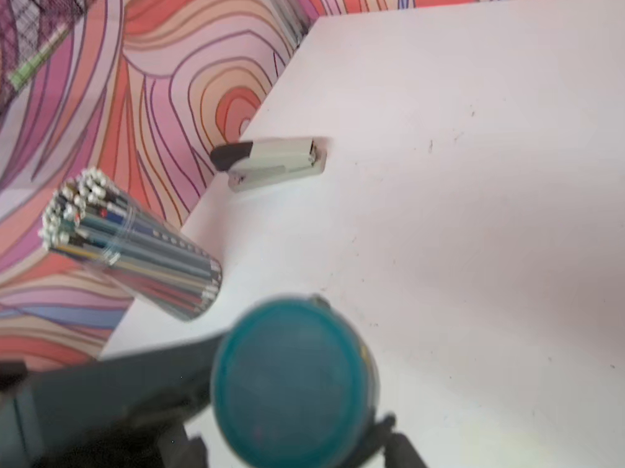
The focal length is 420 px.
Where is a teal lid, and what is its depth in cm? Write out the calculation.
Location: (292, 390)
Edges: (216, 418), (365, 361)
Size in the image = √((365 − 216)² + (418 − 361)²) = 160 px
Physical size ≈ 3.2 cm
Depth = focal length × physical size / size in the image = 420 × 3.2 / 160 = 8.4 cm
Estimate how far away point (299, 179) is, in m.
0.528
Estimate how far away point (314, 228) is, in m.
0.475
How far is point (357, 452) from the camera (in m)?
0.095
